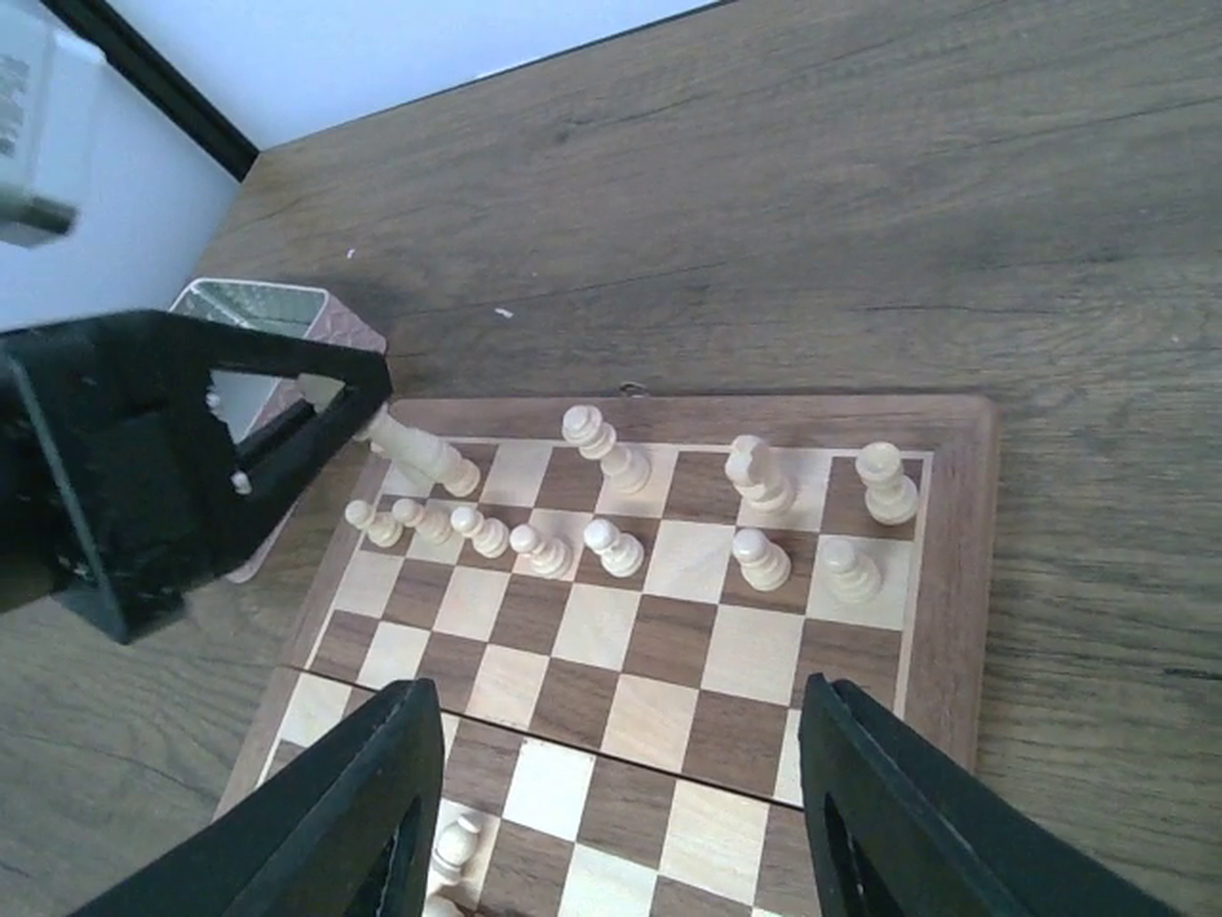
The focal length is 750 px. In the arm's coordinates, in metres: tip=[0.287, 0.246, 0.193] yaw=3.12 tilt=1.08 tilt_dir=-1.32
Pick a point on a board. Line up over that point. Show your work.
Board: at (669, 673)
Where the gripper would land: (878, 852)
Error right in the picture: about -0.055 m
Error up in the picture: about 0.056 m
Picture right, in the arm's axes = (cos(yaw), sin(yaw)) = (cos(3.12), sin(3.12)) = (-1.000, 0.022)
Picture up, in the arm's axes = (-sin(yaw), cos(yaw)) = (-0.022, -1.000)
Move = error right * picture right + error up * picture up = -0.055 * (-1.000, 0.022) + 0.056 * (-0.022, -1.000) = (0.054, -0.057) m
Target = tip + move = (0.287, 0.246) + (0.054, -0.057) = (0.341, 0.189) m
Length of the move = sqrt(0.054^2 + (-0.057)^2) = 0.079 m
Lined up already (within 0.02 m)? 0.079 >= 0.02, so no
